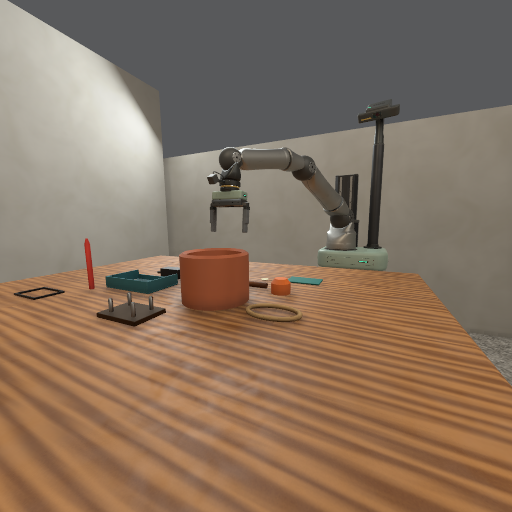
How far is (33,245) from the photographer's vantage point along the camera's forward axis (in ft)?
6.670

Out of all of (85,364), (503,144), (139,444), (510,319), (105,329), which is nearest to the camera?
(139,444)

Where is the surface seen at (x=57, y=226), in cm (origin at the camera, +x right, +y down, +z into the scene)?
(-176.6, -26.2, 218.1)

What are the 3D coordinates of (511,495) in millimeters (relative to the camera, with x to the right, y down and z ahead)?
(208, 195, 199)

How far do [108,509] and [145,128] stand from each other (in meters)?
3.477

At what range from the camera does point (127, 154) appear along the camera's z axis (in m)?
2.756

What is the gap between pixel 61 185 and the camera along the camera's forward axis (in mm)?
2192

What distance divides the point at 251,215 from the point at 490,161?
6.933 ft

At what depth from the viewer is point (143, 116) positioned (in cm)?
291.7

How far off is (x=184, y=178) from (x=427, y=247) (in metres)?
2.800

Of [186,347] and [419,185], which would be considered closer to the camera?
[186,347]

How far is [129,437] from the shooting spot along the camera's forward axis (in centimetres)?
25.6

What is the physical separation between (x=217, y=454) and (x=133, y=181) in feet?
10.281

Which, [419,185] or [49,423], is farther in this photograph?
[419,185]

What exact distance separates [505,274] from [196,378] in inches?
103.52

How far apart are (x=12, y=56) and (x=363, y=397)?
302.7cm

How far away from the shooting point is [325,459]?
0.231m

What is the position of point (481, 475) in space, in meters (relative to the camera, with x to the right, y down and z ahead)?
(0.198, 0.192, 0.215)

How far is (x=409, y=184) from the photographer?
2151 millimetres

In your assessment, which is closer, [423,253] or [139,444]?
[139,444]

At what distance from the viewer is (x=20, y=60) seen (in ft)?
6.228

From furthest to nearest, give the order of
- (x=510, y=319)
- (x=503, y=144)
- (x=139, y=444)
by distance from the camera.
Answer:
1. (x=510, y=319)
2. (x=503, y=144)
3. (x=139, y=444)

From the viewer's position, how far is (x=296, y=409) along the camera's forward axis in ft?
0.957
